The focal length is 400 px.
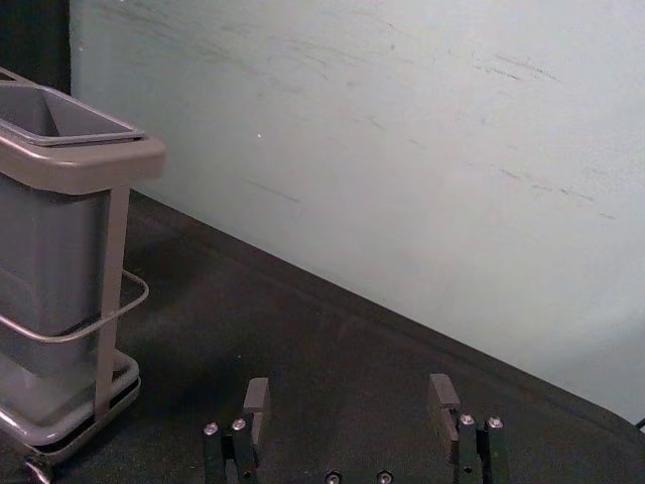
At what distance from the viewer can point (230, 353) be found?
0.31m

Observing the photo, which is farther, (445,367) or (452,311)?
(452,311)

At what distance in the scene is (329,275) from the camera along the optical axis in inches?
31.06

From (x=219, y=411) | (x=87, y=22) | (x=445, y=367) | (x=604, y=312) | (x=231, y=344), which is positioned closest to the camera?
(x=219, y=411)

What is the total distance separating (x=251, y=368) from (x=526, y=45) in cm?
56.9

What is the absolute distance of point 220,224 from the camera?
82.8cm

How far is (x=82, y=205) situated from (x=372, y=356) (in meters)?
0.27

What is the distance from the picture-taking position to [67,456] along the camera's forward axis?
201mm

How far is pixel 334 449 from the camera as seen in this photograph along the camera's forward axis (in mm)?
263

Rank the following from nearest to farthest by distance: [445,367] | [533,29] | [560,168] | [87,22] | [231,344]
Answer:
[231,344] < [445,367] < [533,29] < [560,168] < [87,22]

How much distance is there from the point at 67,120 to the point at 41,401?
0.14 m

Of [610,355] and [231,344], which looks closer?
[231,344]

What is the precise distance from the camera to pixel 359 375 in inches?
12.94

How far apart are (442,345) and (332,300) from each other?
4.74 inches

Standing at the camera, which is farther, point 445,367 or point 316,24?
point 316,24

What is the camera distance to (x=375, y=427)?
288mm

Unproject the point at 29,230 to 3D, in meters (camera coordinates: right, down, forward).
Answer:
(-0.112, -0.005, 0.150)

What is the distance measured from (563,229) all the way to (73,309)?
669 mm

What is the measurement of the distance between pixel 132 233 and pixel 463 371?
35.3 cm

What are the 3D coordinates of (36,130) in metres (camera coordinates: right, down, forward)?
(-0.137, -0.054, 0.189)

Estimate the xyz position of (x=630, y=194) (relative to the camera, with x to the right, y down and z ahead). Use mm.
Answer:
(454, -72, 578)

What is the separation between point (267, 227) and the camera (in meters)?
0.79

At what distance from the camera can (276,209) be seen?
0.77 m
